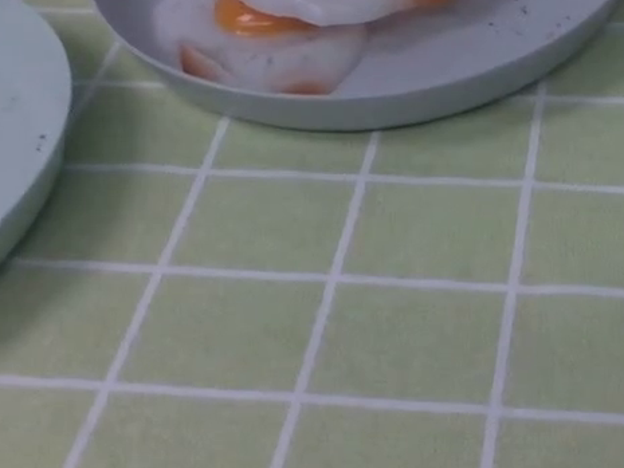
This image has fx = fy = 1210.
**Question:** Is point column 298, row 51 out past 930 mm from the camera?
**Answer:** no

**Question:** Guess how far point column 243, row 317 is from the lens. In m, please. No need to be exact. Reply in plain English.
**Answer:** The range from the camera to point column 243, row 317 is 0.32 m.

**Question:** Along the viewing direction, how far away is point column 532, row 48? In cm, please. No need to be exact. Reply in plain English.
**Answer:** The z-distance from the camera to point column 532, row 48 is 35 cm.

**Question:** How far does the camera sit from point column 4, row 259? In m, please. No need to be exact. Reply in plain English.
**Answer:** Point column 4, row 259 is at a depth of 0.35 m.

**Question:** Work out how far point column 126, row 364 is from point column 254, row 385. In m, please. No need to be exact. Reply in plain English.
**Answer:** As the crow flies, point column 126, row 364 to point column 254, row 385 is 0.03 m.

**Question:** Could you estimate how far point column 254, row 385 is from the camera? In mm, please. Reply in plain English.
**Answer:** Point column 254, row 385 lies at roughly 303 mm from the camera.

